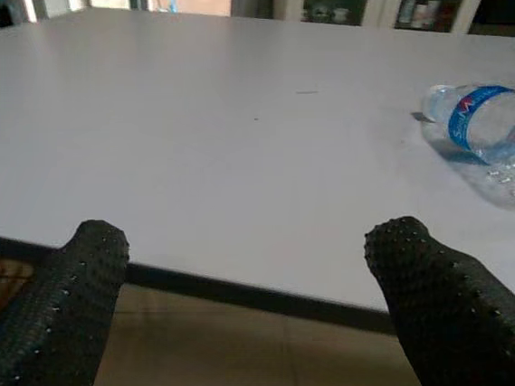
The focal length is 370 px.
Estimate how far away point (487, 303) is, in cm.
6.4
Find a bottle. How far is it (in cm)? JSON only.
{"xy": [474, 125], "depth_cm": 29.9}
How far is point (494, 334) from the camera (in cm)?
6.1
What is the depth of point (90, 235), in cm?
8.5
